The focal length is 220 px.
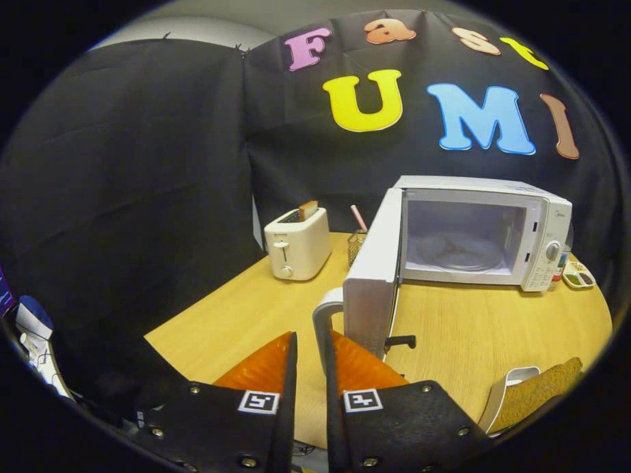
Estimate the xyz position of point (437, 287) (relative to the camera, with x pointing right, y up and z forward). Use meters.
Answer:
(0.272, -0.127, 0.435)

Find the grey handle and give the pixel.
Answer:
(323, 318)

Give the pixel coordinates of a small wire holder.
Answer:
[356, 242]

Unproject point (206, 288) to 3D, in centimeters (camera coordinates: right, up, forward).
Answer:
(-48.9, -26.4, 89.2)

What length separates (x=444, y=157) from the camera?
2.053 ft

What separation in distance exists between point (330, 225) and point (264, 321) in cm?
59.9

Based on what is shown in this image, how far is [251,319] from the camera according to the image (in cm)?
44.1

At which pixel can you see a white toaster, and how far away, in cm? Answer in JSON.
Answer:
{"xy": [298, 244], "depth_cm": 54.1}

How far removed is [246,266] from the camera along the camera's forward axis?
1.064 m

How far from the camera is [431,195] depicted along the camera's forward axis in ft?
1.237

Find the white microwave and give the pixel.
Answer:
(542, 227)

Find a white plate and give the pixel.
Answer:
(501, 394)

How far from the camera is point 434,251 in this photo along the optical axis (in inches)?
20.04

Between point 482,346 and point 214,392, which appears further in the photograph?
point 482,346

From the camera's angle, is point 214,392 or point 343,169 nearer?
point 214,392

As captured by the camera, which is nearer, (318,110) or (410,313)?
(410,313)

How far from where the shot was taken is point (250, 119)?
92.3cm

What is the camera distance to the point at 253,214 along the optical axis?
1.090m

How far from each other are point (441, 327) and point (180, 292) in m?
0.925

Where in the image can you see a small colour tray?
[578, 275]

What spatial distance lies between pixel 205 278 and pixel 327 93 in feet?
3.403

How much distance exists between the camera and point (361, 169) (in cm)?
79.4

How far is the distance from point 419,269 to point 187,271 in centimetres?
84.9
